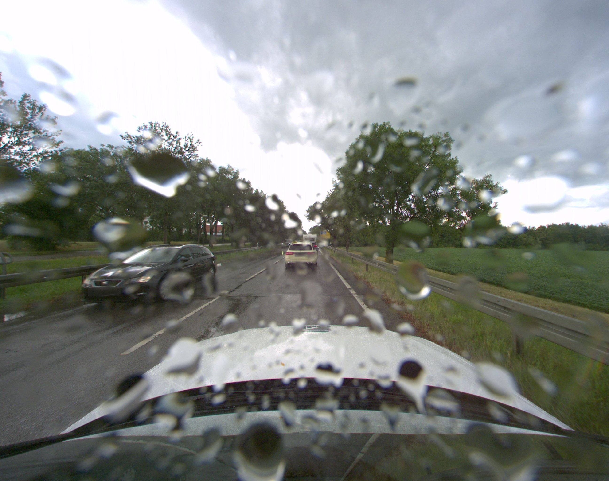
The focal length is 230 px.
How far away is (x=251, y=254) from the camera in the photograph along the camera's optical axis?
85.9 ft

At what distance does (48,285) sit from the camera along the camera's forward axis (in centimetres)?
751

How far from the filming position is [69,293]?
6.57 m

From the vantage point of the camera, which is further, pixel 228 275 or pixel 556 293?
pixel 556 293

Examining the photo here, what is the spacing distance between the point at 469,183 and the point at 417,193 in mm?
2737

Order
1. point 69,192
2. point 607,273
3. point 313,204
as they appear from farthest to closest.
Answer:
point 313,204 > point 69,192 > point 607,273

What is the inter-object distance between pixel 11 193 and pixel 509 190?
38589mm

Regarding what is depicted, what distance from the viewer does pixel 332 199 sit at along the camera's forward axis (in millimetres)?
33712

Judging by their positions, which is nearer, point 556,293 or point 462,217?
point 556,293

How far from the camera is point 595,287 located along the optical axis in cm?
1297

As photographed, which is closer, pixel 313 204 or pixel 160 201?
pixel 160 201

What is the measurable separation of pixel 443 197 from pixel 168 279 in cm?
1229

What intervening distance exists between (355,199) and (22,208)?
29.7m

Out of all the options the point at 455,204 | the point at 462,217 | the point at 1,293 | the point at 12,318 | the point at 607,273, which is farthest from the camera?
the point at 607,273

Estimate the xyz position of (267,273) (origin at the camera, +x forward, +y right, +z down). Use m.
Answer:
(10.96, -1.96, 1.62)

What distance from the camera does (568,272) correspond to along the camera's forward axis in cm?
1826

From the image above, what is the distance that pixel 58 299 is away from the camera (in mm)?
6000

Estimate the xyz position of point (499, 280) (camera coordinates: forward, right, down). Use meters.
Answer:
(14.66, 12.28, 2.59)

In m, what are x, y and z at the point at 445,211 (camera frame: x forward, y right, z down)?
(11.27, 6.78, -1.33)

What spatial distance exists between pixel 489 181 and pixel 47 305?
65.5 feet

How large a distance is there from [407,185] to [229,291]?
1186 cm

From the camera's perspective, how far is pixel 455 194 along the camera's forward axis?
11045mm

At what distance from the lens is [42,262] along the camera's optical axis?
13.8 metres
